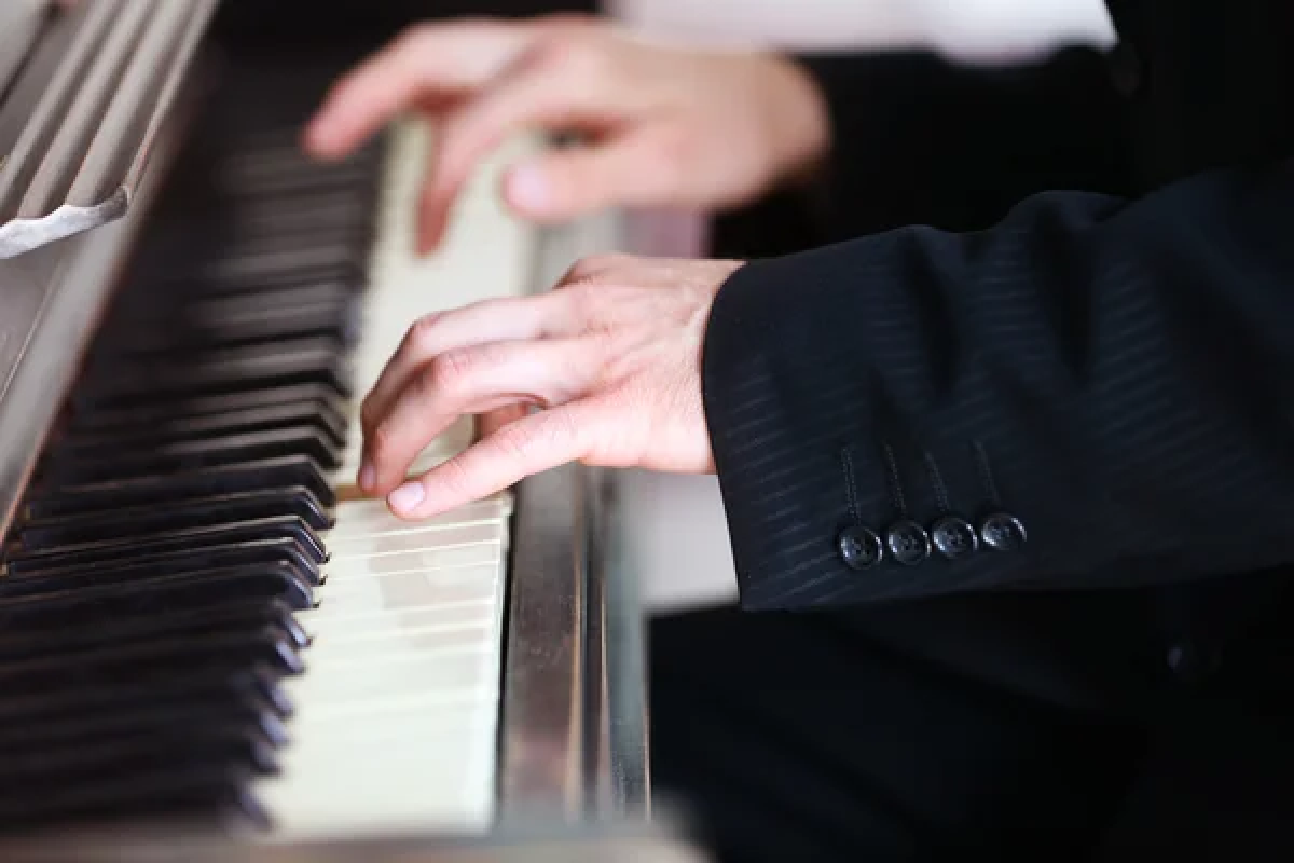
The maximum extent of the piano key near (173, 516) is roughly 93 millimetres.
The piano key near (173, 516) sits 641 millimetres from the camera.
